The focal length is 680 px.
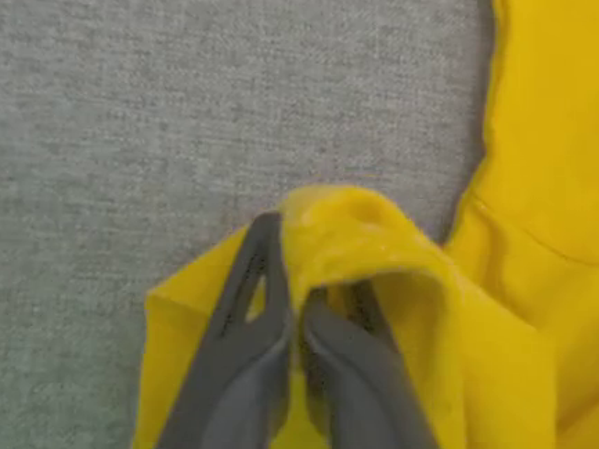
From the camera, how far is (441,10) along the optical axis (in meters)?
0.137

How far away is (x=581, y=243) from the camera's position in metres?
0.135

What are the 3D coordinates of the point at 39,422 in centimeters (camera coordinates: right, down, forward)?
(-4.3, 3.2, 11.0)

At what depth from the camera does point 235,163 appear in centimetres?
12.2

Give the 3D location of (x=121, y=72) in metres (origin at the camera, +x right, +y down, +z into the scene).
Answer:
(-0.031, -0.027, 0.117)

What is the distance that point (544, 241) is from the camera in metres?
0.132

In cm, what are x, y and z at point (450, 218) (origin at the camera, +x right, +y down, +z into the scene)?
(3.0, -0.1, 13.3)

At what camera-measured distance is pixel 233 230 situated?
0.397 ft

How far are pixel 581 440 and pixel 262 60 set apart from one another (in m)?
0.091

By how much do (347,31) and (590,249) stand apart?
2.53 inches

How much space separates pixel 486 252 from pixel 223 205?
0.050m

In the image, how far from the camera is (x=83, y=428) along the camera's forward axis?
0.369ft

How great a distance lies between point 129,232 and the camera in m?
0.116

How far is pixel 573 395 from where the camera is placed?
0.417 ft

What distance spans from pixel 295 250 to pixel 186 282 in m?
0.026

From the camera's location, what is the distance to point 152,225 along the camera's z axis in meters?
0.117
